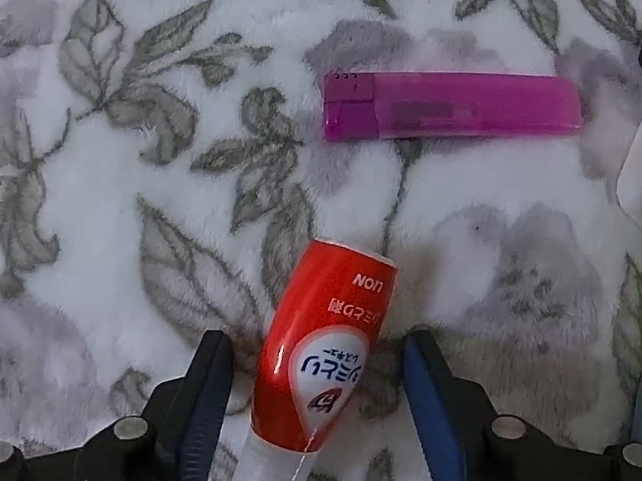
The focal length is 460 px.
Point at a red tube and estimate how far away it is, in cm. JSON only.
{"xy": [320, 370], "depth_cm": 10.3}
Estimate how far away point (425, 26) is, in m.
0.139
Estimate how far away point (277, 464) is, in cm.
10.5
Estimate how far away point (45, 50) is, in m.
0.140
